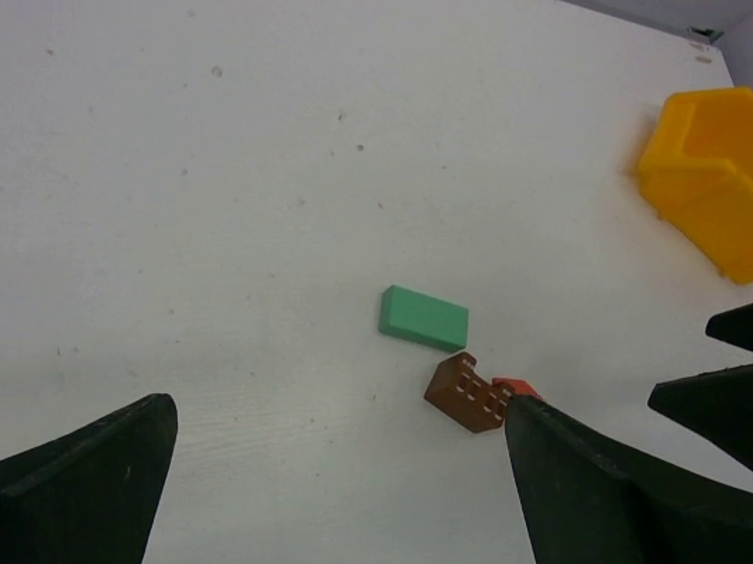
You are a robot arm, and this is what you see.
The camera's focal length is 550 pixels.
From the camera's view, the green block at pixel (411, 316) is located, with respect to the hand, on the right.
To get to the spot where the green block at pixel (411, 316) is, the brown notched block at pixel (458, 394) should go, by the camera's axes, 28 millimeters to the left, 49 millimeters up and 20 millimeters forward.
